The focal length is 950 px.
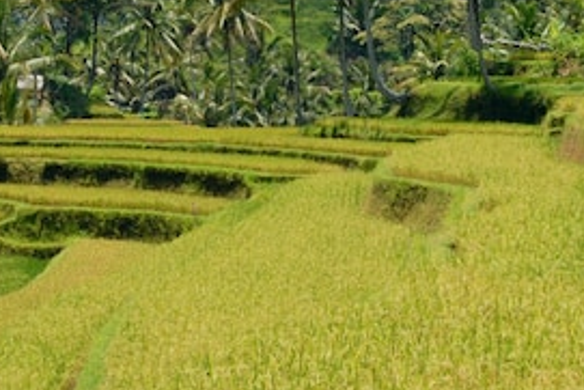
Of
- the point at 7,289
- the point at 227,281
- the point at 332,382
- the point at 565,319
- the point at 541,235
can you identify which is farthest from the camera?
the point at 7,289

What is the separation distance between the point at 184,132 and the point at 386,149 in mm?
9080

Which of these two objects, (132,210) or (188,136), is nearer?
(132,210)

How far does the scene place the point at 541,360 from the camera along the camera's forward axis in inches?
223

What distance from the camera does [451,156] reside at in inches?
680

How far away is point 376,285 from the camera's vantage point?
984 cm

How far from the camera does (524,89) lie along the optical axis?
25.4 metres

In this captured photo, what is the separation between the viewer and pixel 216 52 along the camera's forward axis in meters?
60.5

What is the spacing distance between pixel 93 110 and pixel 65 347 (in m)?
39.1

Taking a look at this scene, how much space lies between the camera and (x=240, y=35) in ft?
138

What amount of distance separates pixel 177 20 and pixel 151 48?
8.82 feet

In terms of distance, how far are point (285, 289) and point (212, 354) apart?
352cm

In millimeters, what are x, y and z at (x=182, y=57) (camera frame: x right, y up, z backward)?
(-5812, 7302, -49714)

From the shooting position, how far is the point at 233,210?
64.0ft

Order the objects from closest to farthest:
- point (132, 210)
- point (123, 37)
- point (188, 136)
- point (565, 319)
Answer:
point (565, 319) → point (132, 210) → point (188, 136) → point (123, 37)

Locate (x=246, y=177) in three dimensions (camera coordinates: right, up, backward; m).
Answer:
(-1.12, 0.45, -23.62)

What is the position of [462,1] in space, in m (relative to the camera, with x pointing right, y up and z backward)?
(8.26, 9.40, -45.28)

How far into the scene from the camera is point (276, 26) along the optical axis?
6456cm

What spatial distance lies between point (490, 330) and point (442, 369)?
2.99 feet

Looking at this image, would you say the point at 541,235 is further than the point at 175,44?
No

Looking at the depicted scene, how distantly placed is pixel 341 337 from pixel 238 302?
3.37 m

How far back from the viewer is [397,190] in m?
16.6

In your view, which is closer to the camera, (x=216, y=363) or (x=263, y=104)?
(x=216, y=363)
